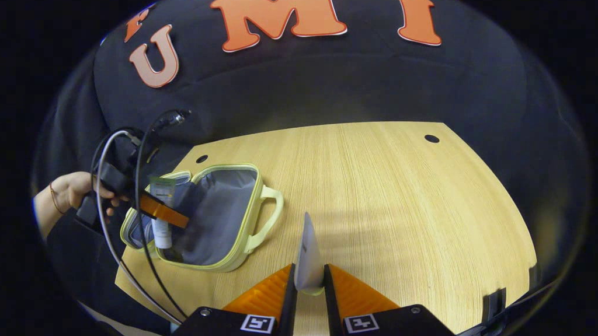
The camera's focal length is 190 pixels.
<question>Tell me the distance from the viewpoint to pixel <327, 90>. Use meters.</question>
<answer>Close to 0.571 meters.</answer>
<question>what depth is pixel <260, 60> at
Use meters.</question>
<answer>0.490 meters, roughly.</answer>
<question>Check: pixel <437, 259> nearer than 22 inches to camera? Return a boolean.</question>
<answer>True</answer>
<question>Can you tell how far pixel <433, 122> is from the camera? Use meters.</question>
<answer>Around 0.618 meters.</answer>
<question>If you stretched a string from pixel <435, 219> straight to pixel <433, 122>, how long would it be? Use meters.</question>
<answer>That's roughly 0.534 meters.</answer>
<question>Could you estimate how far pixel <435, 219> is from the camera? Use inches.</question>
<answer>Maybe 12.1 inches.</answer>
